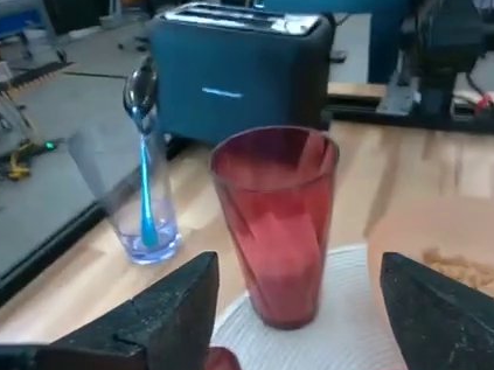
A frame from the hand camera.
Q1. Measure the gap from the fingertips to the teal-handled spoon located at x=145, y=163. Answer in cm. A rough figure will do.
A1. Estimated at 28 centimeters.

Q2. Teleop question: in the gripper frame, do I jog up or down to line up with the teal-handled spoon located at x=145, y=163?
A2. Go down.

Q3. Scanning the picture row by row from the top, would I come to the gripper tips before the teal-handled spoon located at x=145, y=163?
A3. No.

